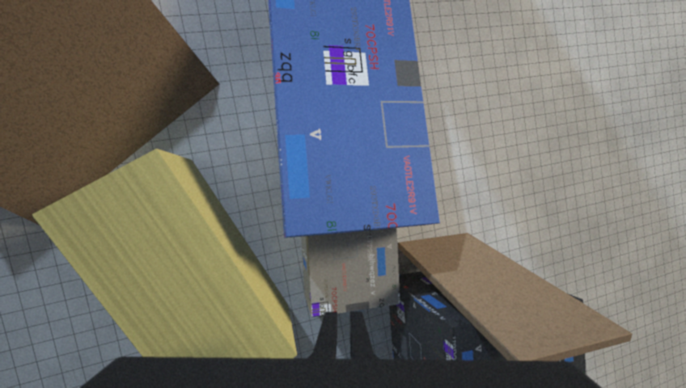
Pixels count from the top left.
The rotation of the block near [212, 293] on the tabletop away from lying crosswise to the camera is 59°.
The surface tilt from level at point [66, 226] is 0°.
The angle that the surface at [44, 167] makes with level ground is 34°.
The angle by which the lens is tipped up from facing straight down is 14°.
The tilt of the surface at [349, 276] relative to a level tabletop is 0°.
